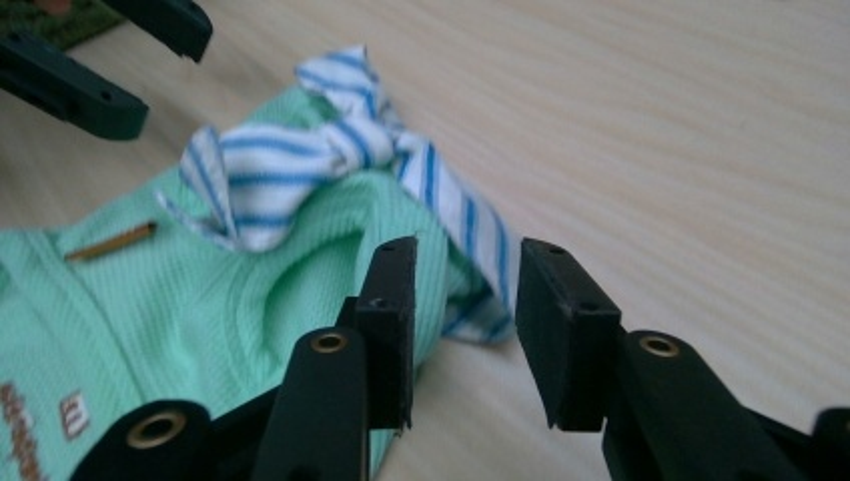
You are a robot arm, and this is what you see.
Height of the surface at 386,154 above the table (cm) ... 3
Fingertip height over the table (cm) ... 5
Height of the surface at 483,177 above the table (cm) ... 0
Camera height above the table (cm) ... 15
